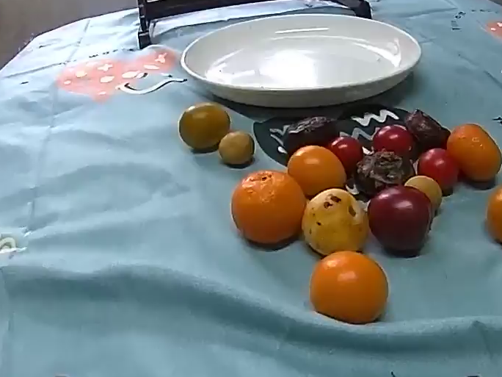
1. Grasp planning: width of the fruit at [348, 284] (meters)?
About 0.039 meters.
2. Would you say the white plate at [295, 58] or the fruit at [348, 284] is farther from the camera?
The white plate.
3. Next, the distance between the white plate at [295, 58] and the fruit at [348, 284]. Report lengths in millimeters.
About 363 millimeters.
